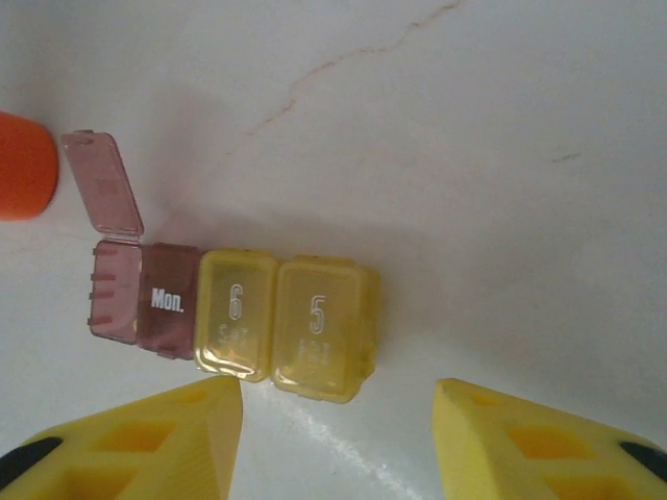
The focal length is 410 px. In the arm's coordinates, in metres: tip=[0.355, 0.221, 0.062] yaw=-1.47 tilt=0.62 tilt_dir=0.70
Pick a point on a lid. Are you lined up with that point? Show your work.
Lid: pixel (94, 156)
Spot straight below the gripper: (371, 369)
Error right in the image ≈ -0.096 m
Error up in the image ≈ 0.067 m
Image right, in the arm's axes = (cos(yaw), sin(yaw)) = (cos(-1.47), sin(-1.47)) = (0.101, -0.995)
Image up, in the arm's axes = (-sin(yaw), cos(yaw)) = (0.995, 0.101)
Move = error right × image right + error up × image up = -0.096 × (0.101, -0.995) + 0.067 × (0.995, 0.101) = (0.057, 0.102) m
Goal = tip + move = (0.355, 0.221) + (0.057, 0.102) = (0.412, 0.323) m
Distance to move = √(0.057² + 0.102²) = 0.117 m
Lined up (within 0.02 m)? 0.117 ≥ 0.02, so no
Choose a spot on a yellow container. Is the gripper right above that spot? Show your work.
Yellow container: pixel (237, 278)
Spot straight below the gripper: (371, 369)
Error right in the image ≈ -0.043 m
Error up in the image ≈ 0.025 m
Image right, in the arm's axes = (cos(yaw), sin(yaw)) = (cos(-1.47), sin(-1.47)) = (0.101, -0.995)
Image up, in the arm's axes = (-sin(yaw), cos(yaw)) = (0.995, 0.101)
Move = error right × image right + error up × image up = -0.043 × (0.101, -0.995) + 0.025 × (0.995, 0.101) = (0.021, 0.045) m
Goal = tip + move = (0.355, 0.221) + (0.021, 0.045) = (0.376, 0.266) m
Distance to move = √(0.021² + 0.045²) = 0.050 m
Lined up (within 0.02 m)? 0.050 ≥ 0.02, so no
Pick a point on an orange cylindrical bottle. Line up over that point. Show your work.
Orange cylindrical bottle: pixel (28, 151)
Spot straight below the gripper: (371, 369)
Error right in the image ≈ -0.170 m
Error up in the image ≈ 0.082 m
Image right, in the arm's axes = (cos(yaw), sin(yaw)) = (cos(-1.47), sin(-1.47)) = (0.101, -0.995)
Image up, in the arm's axes = (-sin(yaw), cos(yaw)) = (0.995, 0.101)
Move = error right × image right + error up × image up = -0.170 × (0.101, -0.995) + 0.082 × (0.995, 0.101) = (0.064, 0.177) m
Goal = tip + move = (0.355, 0.221) + (0.064, 0.177) = (0.419, 0.398) m
Distance to move = √(0.064² + 0.177²) = 0.188 m
Lined up before moving (within 0.02 m)? 0.188 ≥ 0.02, so no
